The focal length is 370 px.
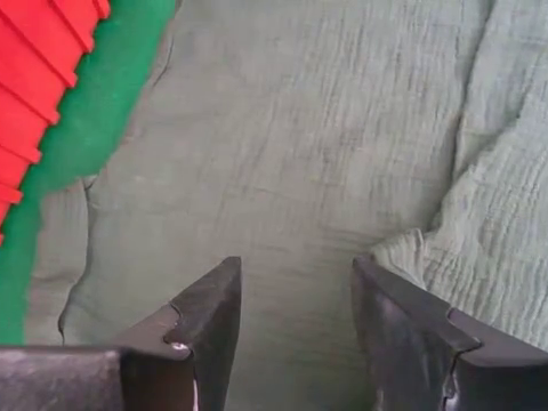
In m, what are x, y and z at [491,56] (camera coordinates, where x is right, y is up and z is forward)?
(0.152, 0.104, 0.267)

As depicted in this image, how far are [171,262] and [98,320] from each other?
0.199 ft

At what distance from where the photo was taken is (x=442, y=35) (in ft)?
0.907

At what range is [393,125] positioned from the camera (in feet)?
0.863

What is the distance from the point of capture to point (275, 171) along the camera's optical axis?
0.257m

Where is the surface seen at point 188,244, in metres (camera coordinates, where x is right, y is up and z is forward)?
(-0.058, -0.027, 0.246)

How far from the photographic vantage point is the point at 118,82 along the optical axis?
273 millimetres

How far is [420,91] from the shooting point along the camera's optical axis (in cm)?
26.7

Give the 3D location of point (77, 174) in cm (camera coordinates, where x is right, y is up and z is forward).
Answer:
(-14.2, 2.3, 25.7)

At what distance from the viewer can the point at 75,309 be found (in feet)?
0.773

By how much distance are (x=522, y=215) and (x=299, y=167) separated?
143 millimetres

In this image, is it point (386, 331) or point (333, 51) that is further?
point (333, 51)

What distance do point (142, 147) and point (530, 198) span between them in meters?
0.260

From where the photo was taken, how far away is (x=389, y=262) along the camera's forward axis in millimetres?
230

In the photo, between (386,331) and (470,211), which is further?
(470,211)

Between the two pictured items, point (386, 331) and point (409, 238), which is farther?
point (409, 238)

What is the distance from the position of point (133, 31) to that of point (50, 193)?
0.140 m

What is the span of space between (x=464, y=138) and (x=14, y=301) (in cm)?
32.2

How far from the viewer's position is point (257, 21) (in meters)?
0.285

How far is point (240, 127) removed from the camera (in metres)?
0.264

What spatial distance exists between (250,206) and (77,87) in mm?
163
